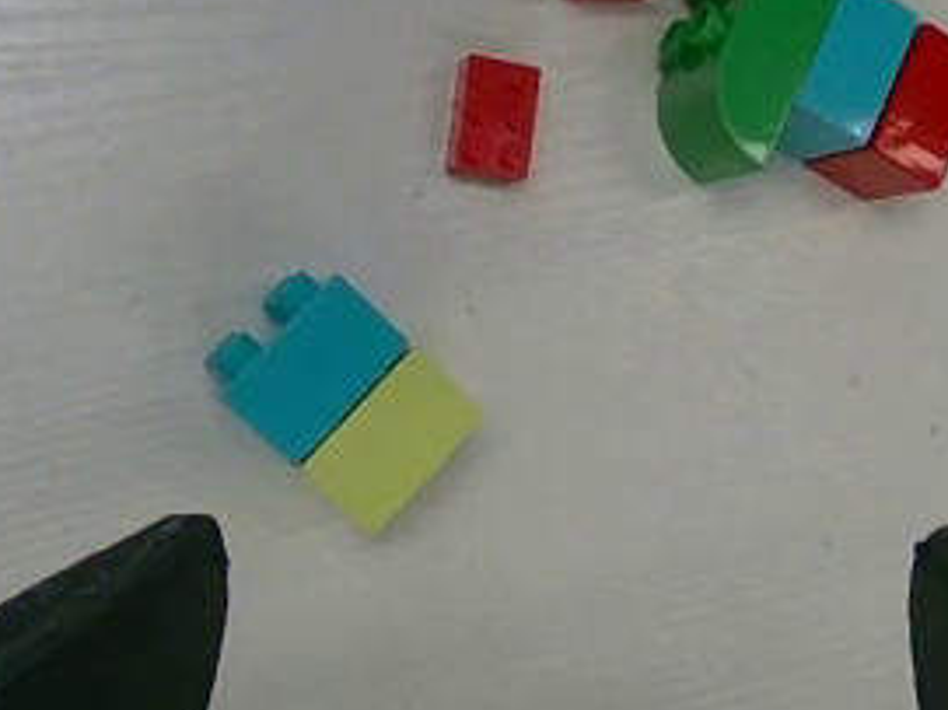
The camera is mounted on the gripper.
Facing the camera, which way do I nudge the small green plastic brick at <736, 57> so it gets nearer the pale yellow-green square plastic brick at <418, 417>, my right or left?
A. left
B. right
B
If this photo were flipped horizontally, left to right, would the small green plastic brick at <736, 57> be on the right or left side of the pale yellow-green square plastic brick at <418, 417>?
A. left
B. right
A
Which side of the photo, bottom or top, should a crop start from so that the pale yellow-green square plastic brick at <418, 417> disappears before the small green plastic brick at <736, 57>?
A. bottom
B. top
A
